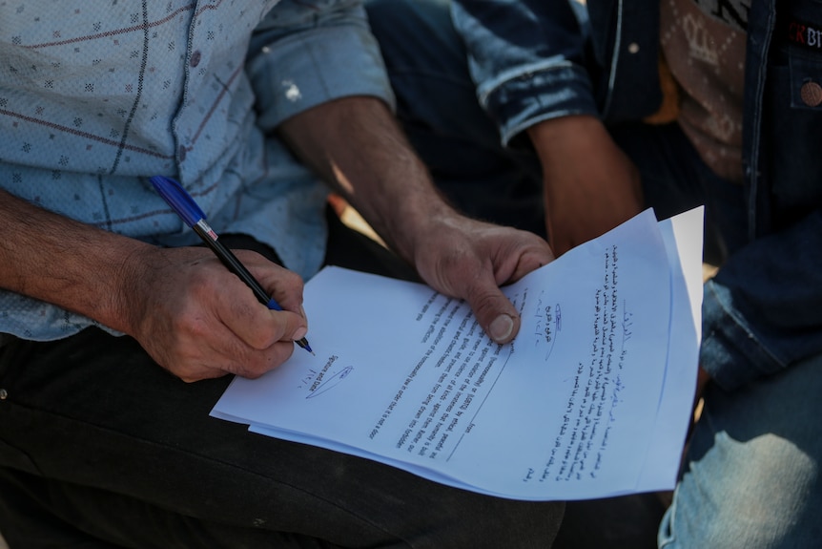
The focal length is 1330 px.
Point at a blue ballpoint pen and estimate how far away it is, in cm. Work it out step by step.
Location: (212, 239)
Opposite edges: (156, 176), (313, 353)
Apparent size = sqrt((313 - 156)^2 + (353 - 176)^2) = 237 px
Physical size: about 14.2 cm
Depth = focal length * physical size / apparent size = 1330 * 14.2 / 237 = 79.7 cm
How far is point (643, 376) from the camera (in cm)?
76.3
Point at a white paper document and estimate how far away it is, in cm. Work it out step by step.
Location: (517, 391)
Opposite edges: (212, 411), (696, 349)
Apparent size = sqrt((696 - 212)^2 + (411 - 349)^2) = 488 px
Physical size: about 29.1 cm
Depth = focal length * physical size / apparent size = 1330 * 29.1 / 488 = 79.3 cm
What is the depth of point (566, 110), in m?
1.044
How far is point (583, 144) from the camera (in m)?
1.050
